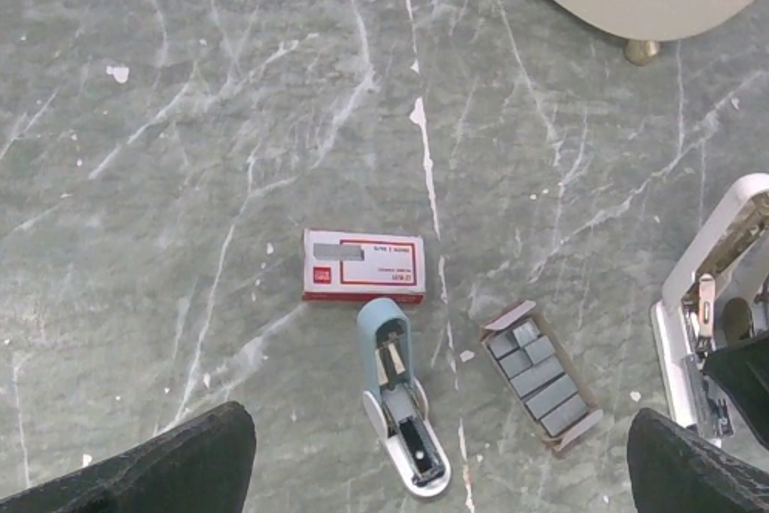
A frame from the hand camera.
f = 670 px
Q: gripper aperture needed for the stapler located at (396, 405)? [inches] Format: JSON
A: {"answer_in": 1.3}
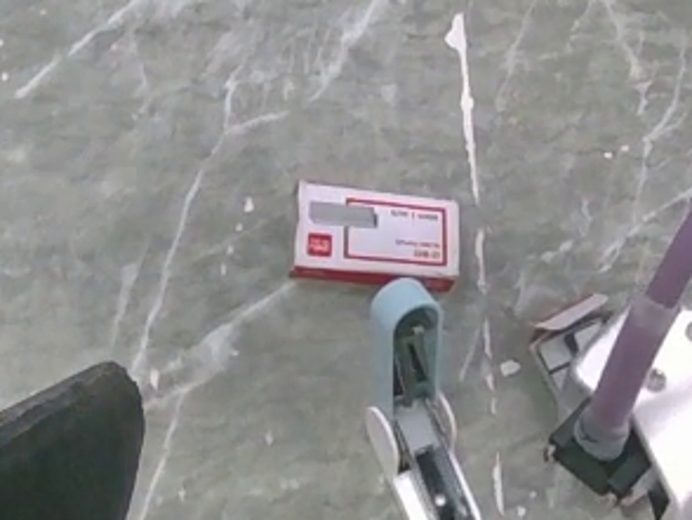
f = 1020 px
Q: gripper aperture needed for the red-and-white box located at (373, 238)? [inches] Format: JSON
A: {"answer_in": 1.6}
